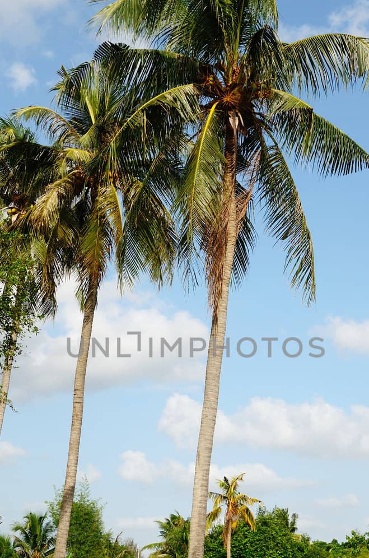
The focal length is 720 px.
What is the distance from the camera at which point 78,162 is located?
801 inches

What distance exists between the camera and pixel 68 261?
72.7ft

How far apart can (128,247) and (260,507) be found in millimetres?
26831

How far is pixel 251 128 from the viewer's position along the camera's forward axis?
17.1m

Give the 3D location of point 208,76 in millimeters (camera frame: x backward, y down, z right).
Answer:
(-16715, -4552, 547)

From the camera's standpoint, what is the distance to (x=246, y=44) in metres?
16.5

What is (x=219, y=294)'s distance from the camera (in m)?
15.8

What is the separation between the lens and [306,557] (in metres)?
35.4

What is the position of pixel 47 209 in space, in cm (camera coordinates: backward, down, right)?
(-1883, -178, -353)

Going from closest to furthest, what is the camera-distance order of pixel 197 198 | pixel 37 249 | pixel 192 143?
pixel 197 198 < pixel 192 143 < pixel 37 249

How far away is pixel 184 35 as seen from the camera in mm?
16887

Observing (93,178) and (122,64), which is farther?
(93,178)

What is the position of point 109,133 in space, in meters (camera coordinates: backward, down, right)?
(-20.51, -4.03, -2.09)

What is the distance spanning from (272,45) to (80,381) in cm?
990

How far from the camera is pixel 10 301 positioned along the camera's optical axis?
1540 centimetres

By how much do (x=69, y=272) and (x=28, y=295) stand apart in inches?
234

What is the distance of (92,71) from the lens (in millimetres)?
21354

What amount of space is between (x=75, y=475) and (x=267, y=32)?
39.7 feet

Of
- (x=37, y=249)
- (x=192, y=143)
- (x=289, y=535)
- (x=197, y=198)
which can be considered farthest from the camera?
(x=289, y=535)

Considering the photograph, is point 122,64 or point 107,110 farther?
point 107,110

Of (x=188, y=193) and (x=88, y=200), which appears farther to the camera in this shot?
(x=88, y=200)

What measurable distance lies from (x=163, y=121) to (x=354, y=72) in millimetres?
4452

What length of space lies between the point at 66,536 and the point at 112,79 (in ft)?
39.1
